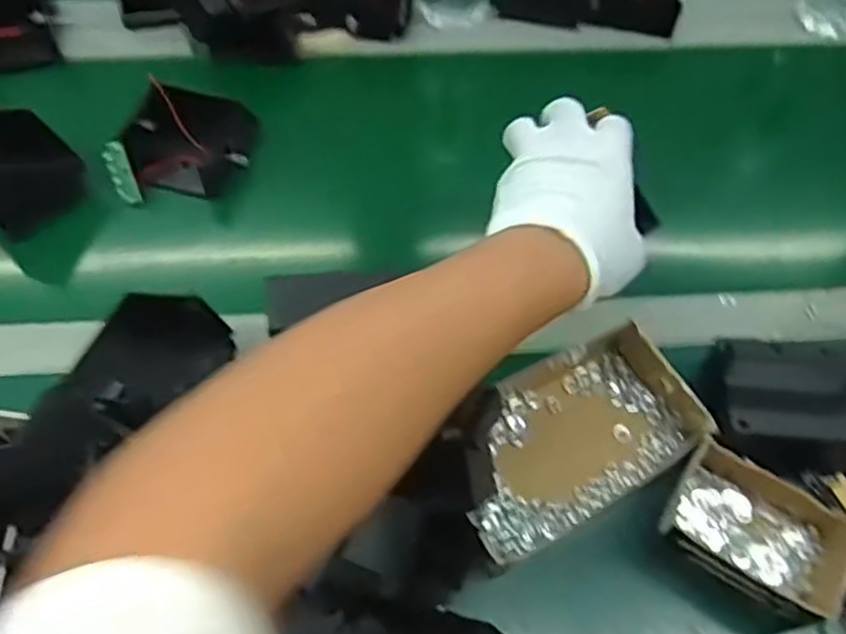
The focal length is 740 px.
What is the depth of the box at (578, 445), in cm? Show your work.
Endpoints: (468, 518), (684, 380)
Real size ~ 17.5 cm
Size in pixels = sqrt((684 - 468)**2 + (518 - 380)**2) = 256 px
Depth = focal length * real size / size in pixels = 740 * 17.5 / 256 = 50.6 cm
